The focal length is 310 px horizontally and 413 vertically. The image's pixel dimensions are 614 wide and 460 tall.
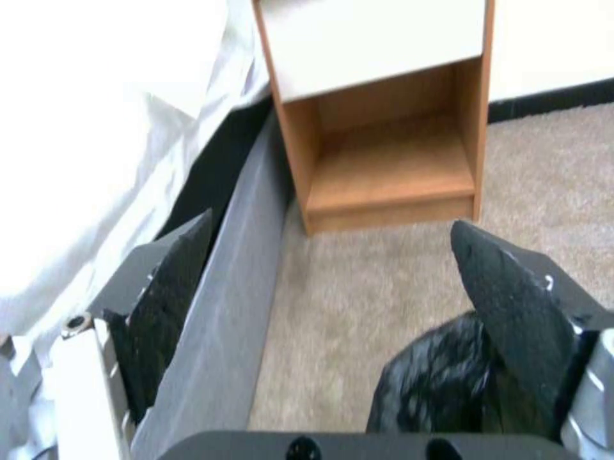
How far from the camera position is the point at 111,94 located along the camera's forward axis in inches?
10.40

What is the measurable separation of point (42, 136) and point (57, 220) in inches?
1.74

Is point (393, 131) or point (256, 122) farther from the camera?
point (393, 131)

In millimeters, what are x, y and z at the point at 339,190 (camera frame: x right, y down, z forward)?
(78, -67, 751)

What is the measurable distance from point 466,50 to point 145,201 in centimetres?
50.7

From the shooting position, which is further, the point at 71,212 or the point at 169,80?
the point at 169,80

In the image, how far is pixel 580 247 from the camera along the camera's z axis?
0.570 m

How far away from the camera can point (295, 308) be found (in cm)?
65.4

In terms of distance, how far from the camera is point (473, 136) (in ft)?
2.058

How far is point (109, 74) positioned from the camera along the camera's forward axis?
0.259 meters

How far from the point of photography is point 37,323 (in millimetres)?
209

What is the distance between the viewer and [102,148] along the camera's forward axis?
0.254m

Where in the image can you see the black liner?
(434, 383)

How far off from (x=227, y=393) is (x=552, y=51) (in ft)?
3.078

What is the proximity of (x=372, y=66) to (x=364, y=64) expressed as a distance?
0.59 inches

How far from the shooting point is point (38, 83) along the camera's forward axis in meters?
0.217

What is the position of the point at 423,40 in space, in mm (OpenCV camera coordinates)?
(190, -228, 508)

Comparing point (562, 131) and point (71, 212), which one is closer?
point (71, 212)
